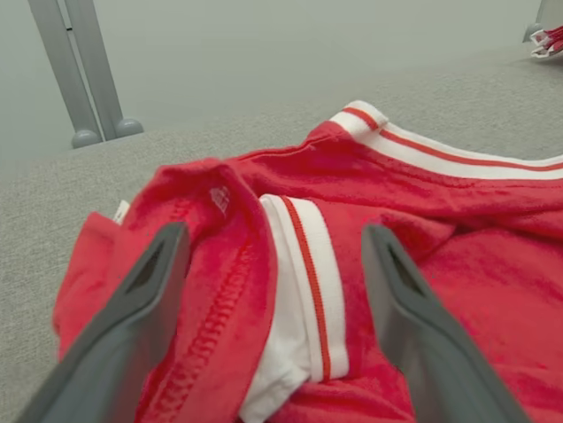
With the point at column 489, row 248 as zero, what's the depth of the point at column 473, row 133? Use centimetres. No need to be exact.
11
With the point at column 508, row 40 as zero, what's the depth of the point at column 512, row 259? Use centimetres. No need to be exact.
-80
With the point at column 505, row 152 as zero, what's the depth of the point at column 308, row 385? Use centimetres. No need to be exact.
-15
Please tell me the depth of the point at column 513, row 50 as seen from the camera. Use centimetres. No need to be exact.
51
